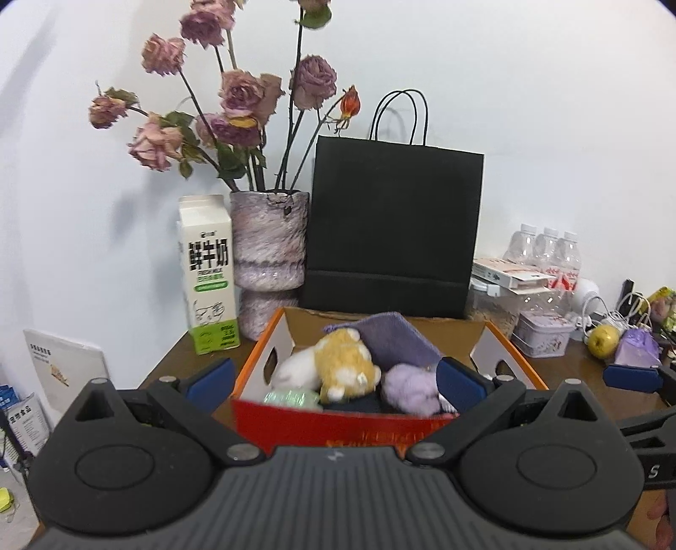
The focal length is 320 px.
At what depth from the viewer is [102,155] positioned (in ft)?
1.688

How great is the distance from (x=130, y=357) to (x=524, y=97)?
3.534 ft

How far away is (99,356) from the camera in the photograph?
65.4 centimetres

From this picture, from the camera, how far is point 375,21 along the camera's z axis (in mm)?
439

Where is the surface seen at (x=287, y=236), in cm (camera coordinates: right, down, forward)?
(-7.2, -6.7, 45.2)

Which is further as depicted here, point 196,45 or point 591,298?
point 591,298

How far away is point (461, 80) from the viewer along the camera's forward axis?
47.1 centimetres

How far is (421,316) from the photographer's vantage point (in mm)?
481

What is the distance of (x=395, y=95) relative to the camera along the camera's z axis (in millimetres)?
456

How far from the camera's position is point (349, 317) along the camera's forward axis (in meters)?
0.470

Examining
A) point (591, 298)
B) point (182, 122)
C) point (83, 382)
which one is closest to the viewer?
point (182, 122)

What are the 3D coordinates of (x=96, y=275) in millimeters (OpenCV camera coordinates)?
(-579, -18, 596)

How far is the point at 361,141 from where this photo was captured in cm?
42.5

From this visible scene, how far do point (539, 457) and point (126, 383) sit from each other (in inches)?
36.05

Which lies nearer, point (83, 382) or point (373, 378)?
point (373, 378)

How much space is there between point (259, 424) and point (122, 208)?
1.860ft

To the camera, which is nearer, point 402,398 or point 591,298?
point 402,398

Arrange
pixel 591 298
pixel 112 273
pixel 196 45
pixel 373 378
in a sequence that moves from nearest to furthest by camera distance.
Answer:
pixel 373 378 < pixel 196 45 < pixel 591 298 < pixel 112 273

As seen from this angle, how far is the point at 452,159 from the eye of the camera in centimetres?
41.4

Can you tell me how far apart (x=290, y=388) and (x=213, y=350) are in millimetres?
191

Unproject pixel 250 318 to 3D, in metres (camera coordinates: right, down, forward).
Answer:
(-0.140, 0.057, 0.496)

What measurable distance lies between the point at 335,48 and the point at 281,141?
0.682 feet

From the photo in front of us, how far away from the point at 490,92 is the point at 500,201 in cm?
22.1
